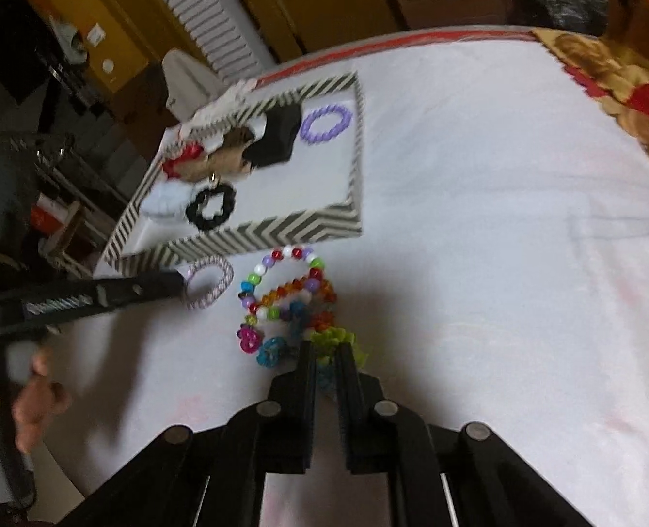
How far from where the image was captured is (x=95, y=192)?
73.39 inches

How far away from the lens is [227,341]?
21.5 cm

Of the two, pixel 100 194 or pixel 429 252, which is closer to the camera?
pixel 429 252

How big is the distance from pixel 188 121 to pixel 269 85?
20.8 cm

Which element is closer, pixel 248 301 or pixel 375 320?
pixel 375 320

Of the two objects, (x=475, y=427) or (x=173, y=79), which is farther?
(x=173, y=79)

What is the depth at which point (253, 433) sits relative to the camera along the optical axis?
0.211ft

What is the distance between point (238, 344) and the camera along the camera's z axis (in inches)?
8.27

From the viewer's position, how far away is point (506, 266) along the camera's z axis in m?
0.165

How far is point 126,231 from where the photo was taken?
1.134 ft

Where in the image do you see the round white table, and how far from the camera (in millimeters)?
(503, 234), 177 millimeters

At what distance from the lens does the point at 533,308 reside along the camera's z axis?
145 millimetres

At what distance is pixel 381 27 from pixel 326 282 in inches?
37.72

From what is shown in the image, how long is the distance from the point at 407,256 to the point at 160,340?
0.231m

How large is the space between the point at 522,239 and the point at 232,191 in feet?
0.898

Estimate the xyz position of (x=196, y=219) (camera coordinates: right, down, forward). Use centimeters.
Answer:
(-13.9, -4.9, 30.0)

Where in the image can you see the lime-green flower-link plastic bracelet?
[334,343]

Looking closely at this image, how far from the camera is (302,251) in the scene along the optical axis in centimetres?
22.6

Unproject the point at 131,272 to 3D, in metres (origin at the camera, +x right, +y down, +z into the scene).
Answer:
(-0.247, 0.010, 0.322)
